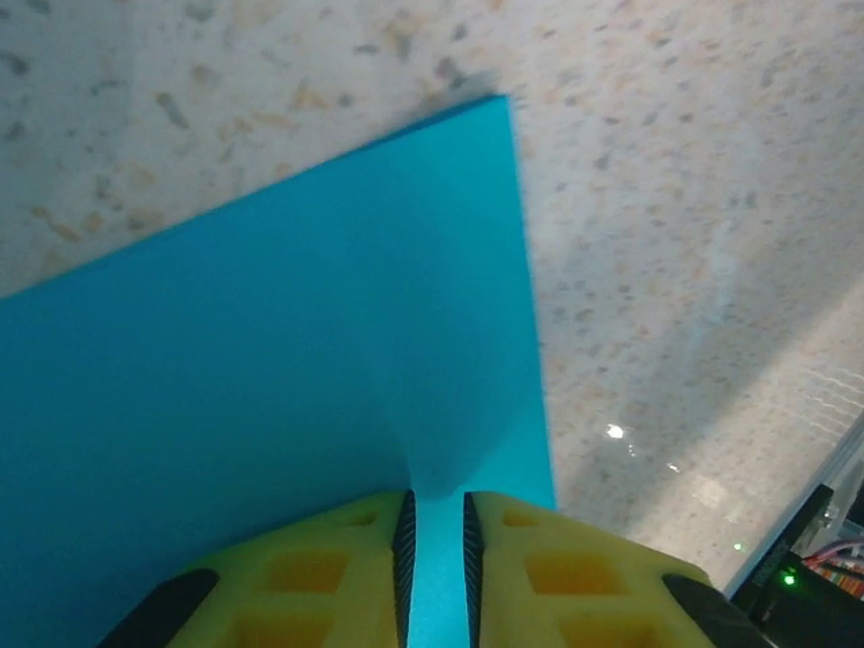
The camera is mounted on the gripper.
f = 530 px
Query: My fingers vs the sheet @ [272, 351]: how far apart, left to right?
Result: left: 2 centimeters
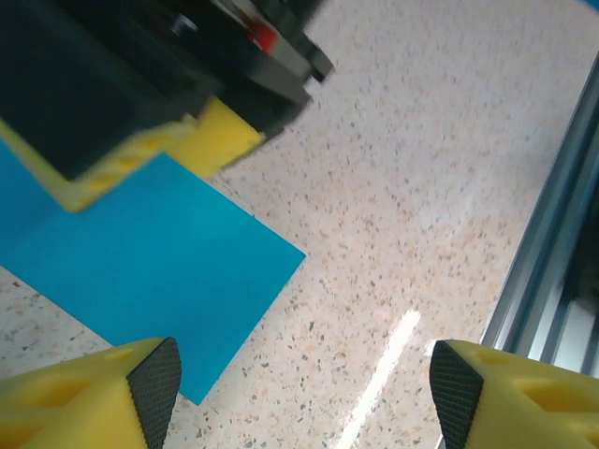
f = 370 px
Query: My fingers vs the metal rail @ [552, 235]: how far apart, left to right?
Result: right: 19 centimeters
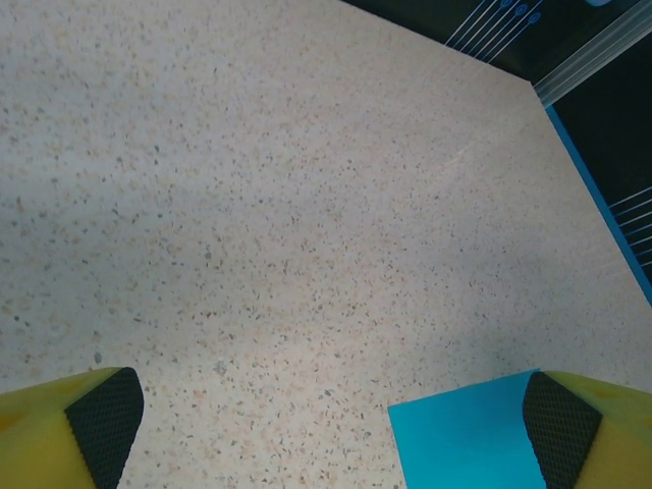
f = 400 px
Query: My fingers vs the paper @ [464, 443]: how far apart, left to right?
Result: right: 10 centimeters
